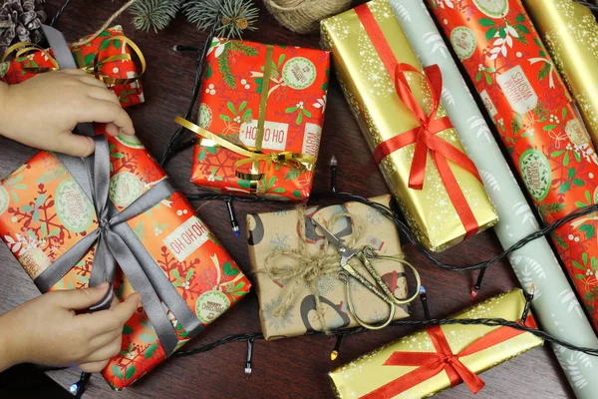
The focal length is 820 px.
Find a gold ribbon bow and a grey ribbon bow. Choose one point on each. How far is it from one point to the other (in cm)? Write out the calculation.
Gold ribbon bow: pixel (256, 154), depth: about 74.8 cm
Grey ribbon bow: pixel (118, 235), depth: about 73.4 cm
Gap in the image plane: about 14.5 cm
Depth gap = 74.8 - 73.4 = 1.4 cm
Total distance = sqrt(gap in the image plane^2 + depth gap^2) = sqrt(14.5^2 + 1.4^2) = 14.6 cm
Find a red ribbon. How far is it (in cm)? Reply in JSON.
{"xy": [424, 128], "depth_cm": 75.4}
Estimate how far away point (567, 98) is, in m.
0.775
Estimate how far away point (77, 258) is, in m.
0.735
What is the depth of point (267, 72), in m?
0.771
